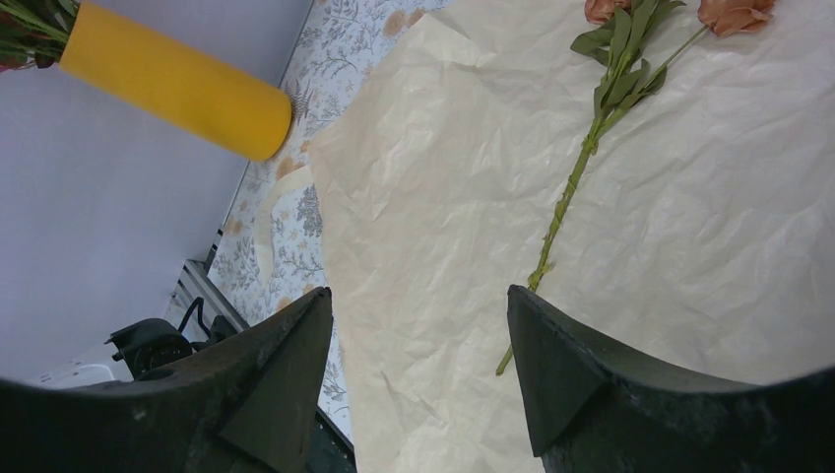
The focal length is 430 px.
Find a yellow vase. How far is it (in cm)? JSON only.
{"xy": [166, 78], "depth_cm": 53.4}
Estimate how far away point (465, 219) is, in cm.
40.5
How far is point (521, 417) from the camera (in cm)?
32.8
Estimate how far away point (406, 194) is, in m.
0.464
